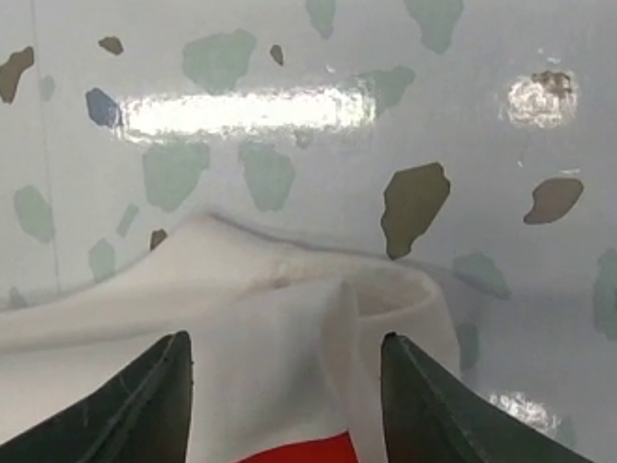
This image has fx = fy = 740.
Is the point at (29,287) nearer to the point the photo was taken from than the point at (276,411)?
a. Yes b. No
Answer: b. No
Judging by depth only, is the point at (370,139) nearer to the viewer than the point at (40,171)?
a. No b. Yes
Answer: b. Yes
What's the 3D distance the point at (40,171) to the point at (29,287)? A rough figure will do.
Answer: 4 cm
the depth at the point at (537,169)?
a. 9 cm b. 17 cm
Answer: b. 17 cm
